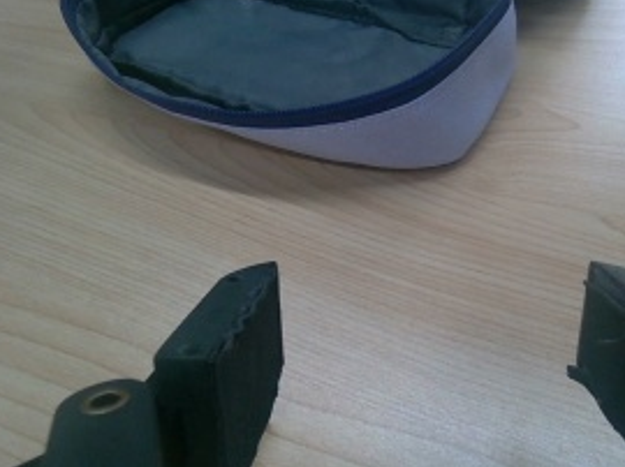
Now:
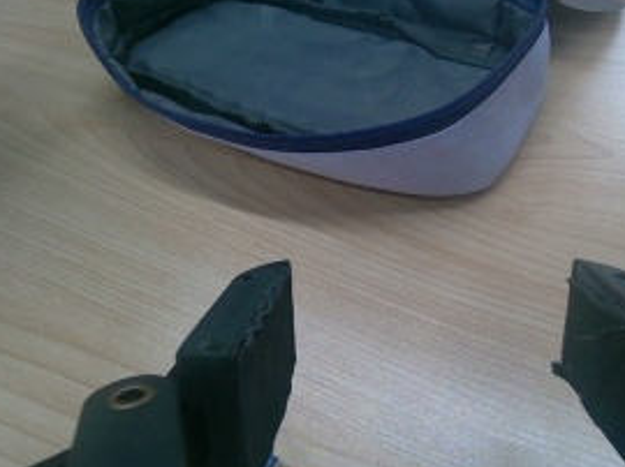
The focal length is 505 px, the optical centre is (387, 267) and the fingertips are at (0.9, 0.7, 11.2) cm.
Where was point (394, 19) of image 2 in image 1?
[369, 6]
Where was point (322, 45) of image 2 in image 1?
[301, 32]
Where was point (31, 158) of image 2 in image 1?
[18, 148]
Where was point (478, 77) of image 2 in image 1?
[450, 57]
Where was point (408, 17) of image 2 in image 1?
[383, 4]
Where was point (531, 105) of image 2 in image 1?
[500, 80]
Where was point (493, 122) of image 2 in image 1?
[462, 94]
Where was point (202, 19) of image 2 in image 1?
[184, 12]
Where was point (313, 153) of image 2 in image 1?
[289, 129]
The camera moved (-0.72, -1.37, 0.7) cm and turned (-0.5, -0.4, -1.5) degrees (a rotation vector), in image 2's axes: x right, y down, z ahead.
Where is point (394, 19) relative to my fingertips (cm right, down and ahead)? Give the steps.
Match in image 1: (369, 6)
Lens distortion: small
Corrected for the turn = (369, 6) rotated by (0.5, 0.4, 1.5) degrees = (379, 0)
Shift in y = 0 − 19 = -19 px
Pixels from centre = 0 − 267 = -267 px
Depth = (focal length × move down − pixels from centre × move ahead) ÷ shift = (505 × (-1.37) − (-267) × 0.7) ÷ (-19) = (-691.85 − (-186.9)) ÷ (-19) = -504.95 ÷ (-19) = 26.6 cm
Right of the camera = (x − centre x) × depth ÷ focal length = (394 − 387) × 26.6 ÷ 505 = 0.4 cm
Down from the camera = (y − centre y) × depth ÷ focal length = (19 − 267) × 26.6 ÷ 505 = -13.1 cm
Offset = (right, down, depth) − fingertips = (0.4, -13.1, 26.6) − (0.9, 0.7, 11.2) = (-0.5, -13.8, 15.4) cm
Between the fingers? no
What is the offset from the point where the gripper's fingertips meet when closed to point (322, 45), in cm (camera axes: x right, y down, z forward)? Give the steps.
Match in image 1: (301, 32)
Lens distortion: small
Corrected for the turn = (301, 32) rotated by (0.5, 0.4, 1.5) degrees = (311, 25)
Shift in y = 25 − 45 = -20 px
Pixels from centre = 25 − 267 = -242 px
Depth = (focal length × move down − pixels from centre × move ahead) ÷ shift = (505 × (-1.37) − (-242) × 0.7) ÷ (-20) = (-691.85 − (-169.4)) ÷ (-20) = -522.45 ÷ (-20) = 26.1 cm
Right of the camera = (x − centre x) × depth ÷ focal length = (322 − 387) × 26.1 ÷ 505 = -3.4 cm
Down from the camera = (y − centre y) × depth ÷ focal length = (45 − 267) × 26.1 ÷ 505 = -11.5 cm
Offset = (right, down, depth) − fingertips = (-3.4, -11.5, 26.1) − (0.9, 0.7, 11.2) = (-4.3, -12.2, 14.9) cm
Between the fingers? no
